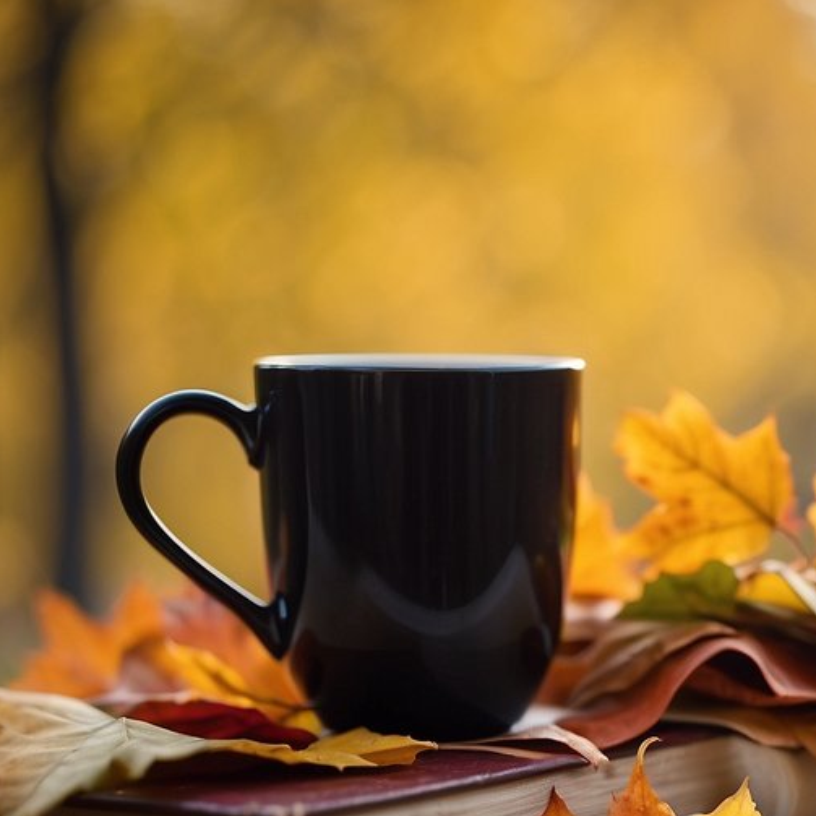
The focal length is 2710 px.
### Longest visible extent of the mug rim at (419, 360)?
around 0.084 m

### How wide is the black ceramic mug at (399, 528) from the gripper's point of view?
around 0.116 m

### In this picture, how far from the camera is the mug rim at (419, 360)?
around 0.699 m

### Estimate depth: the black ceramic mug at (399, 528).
around 0.682 m

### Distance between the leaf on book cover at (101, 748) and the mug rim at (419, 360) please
around 0.137 m

